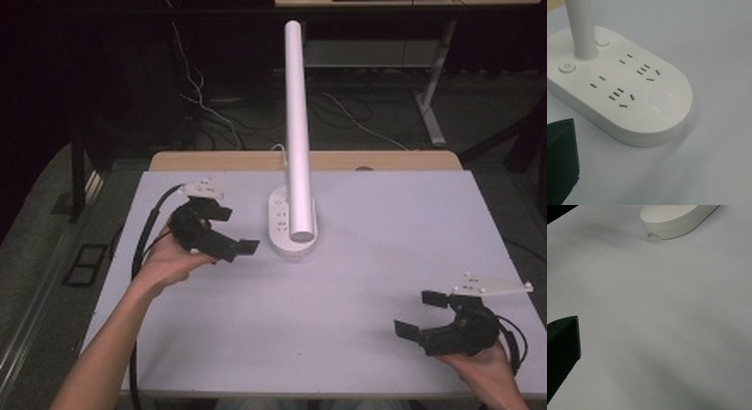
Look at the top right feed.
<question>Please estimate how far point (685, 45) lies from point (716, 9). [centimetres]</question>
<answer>11 centimetres.</answer>
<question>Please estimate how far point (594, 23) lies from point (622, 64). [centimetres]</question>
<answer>12 centimetres.</answer>
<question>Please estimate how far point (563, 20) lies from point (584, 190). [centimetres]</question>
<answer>24 centimetres.</answer>
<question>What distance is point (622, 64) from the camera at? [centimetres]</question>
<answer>27 centimetres.</answer>
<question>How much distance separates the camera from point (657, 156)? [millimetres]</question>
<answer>246 millimetres.</answer>
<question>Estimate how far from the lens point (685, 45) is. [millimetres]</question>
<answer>347 millimetres.</answer>
